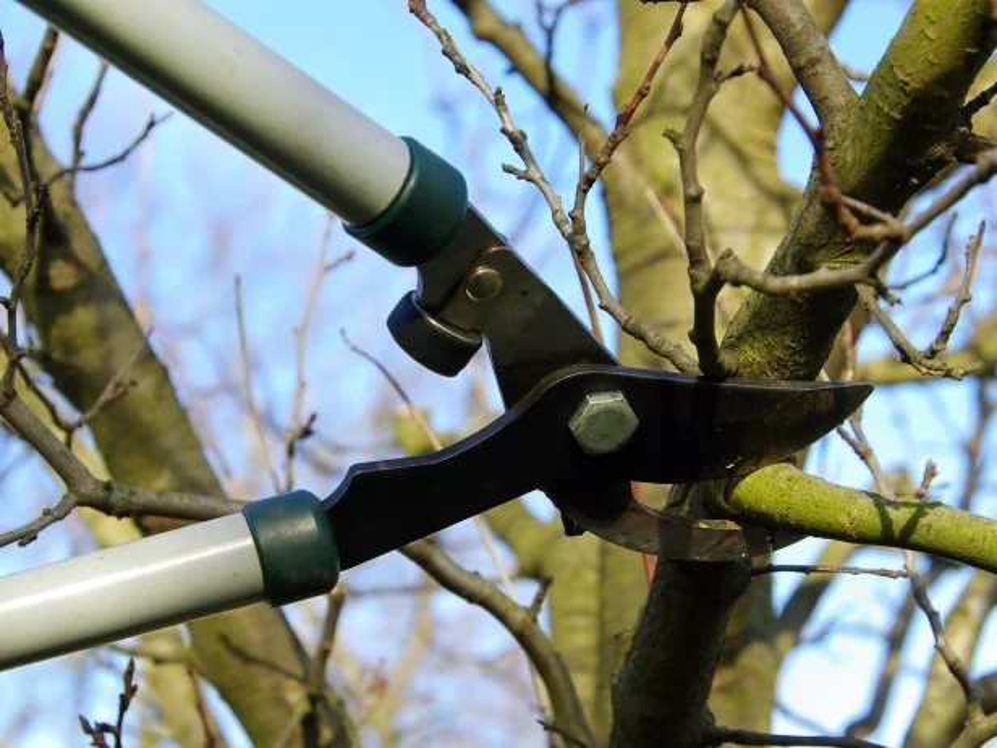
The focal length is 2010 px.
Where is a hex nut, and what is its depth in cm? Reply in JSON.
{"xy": [602, 423], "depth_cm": 56.4}
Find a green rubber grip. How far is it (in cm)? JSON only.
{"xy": [418, 211], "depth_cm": 52.1}
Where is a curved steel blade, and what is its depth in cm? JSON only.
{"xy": [596, 481], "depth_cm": 58.0}
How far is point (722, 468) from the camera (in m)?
0.58
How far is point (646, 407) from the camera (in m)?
0.57
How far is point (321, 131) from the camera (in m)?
0.50
